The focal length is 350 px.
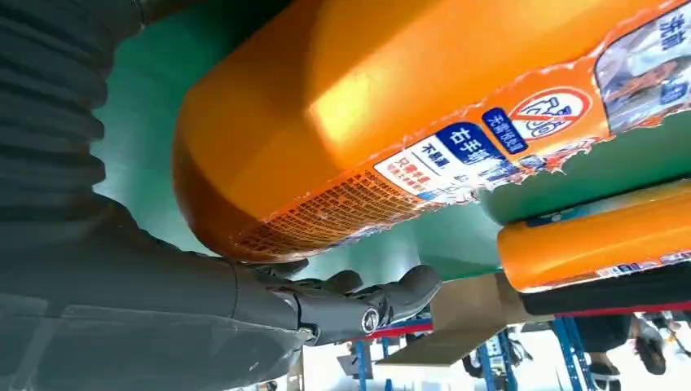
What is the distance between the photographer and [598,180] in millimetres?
302

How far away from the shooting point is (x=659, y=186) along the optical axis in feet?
1.01

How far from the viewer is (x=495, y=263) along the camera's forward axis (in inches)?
24.68

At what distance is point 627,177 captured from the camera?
0.30 meters

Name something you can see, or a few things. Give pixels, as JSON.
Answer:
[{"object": "palm", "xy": [163, 318]}, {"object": "bottle", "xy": [408, 107]}]
